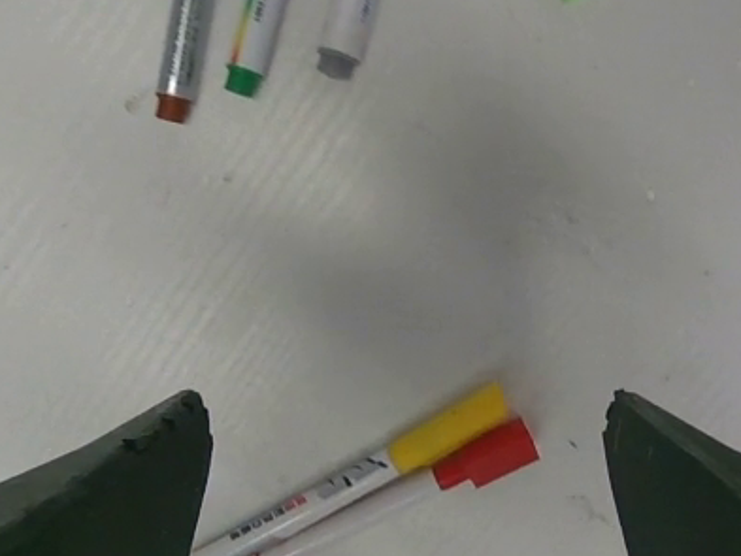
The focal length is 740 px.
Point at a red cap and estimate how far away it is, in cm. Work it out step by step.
Pixel: (487, 457)
Endpoints: (438, 481), (532, 437)
Span in the image = √((532 - 438)² + (481 - 437)²) = 104 px
Actual span ≈ 3.4 cm
Distance = focal length · actual span / span in the image = 740 · 3.4 / 104 = 24.2 cm
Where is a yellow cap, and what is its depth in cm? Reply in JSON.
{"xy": [449, 425], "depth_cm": 23.6}
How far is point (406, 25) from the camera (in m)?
0.22
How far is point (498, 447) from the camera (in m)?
0.23
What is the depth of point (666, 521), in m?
0.12
